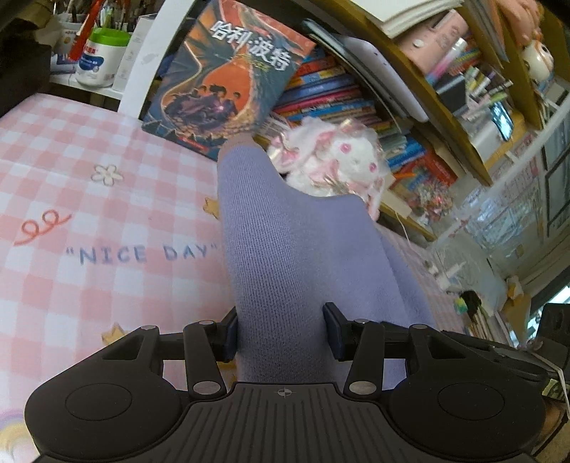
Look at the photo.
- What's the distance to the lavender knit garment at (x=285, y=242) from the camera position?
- 13.6 centimetres
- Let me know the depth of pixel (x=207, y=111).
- 32.9 centimetres
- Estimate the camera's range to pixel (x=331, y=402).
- 5.4 centimetres
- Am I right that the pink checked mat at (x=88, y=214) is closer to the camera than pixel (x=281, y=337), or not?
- no
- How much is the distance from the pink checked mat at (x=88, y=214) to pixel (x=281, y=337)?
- 21.1 centimetres
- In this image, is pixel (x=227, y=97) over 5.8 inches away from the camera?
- yes
